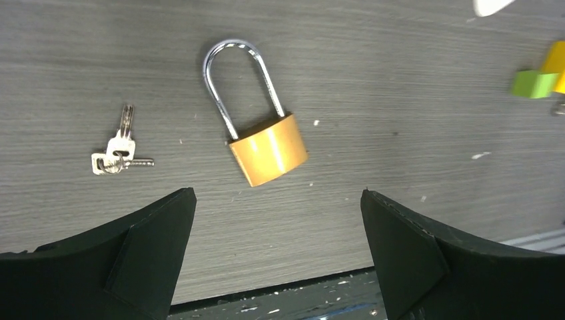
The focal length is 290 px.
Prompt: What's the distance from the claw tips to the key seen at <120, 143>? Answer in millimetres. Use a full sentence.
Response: From the end effector fingertips to the key seen at <120, 143> it is 130 millimetres.

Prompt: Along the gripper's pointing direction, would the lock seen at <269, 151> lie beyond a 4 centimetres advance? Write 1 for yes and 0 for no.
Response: 1

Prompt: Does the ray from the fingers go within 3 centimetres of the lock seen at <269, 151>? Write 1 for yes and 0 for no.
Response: 0

